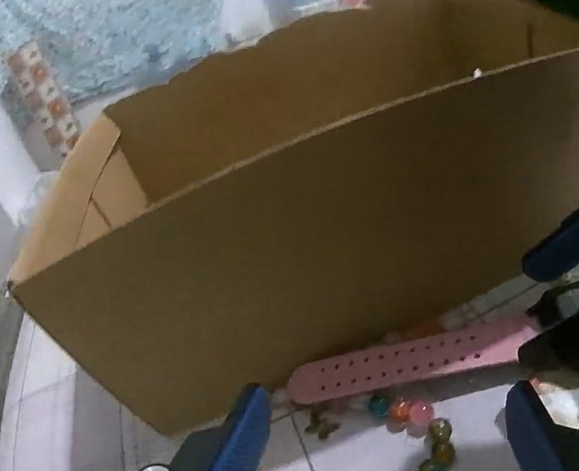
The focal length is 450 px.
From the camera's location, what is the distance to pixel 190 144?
33.2 cm

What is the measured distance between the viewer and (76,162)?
0.730 ft

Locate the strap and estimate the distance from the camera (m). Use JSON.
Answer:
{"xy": [407, 359], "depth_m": 0.172}

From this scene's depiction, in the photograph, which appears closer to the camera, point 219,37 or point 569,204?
point 569,204

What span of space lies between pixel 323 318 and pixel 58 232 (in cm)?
11.9

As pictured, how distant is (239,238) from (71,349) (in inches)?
3.14

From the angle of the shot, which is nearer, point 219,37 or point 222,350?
point 222,350

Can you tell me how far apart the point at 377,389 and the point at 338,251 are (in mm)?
63

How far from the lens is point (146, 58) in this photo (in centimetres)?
193.9

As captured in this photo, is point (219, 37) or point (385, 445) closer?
point (385, 445)

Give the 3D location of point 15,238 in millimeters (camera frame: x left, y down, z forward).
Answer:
(1148, -21, 1588)

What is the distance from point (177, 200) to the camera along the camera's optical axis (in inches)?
4.99

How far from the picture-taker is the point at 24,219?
5.119 feet

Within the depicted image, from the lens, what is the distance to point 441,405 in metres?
0.161

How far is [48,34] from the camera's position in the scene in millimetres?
1672

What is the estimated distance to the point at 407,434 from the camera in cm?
15.8

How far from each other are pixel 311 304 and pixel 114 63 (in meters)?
2.131

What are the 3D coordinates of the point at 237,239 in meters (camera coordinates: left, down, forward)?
(0.017, 0.001, 0.140)

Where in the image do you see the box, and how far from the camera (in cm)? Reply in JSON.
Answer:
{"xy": [351, 224], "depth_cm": 14.7}
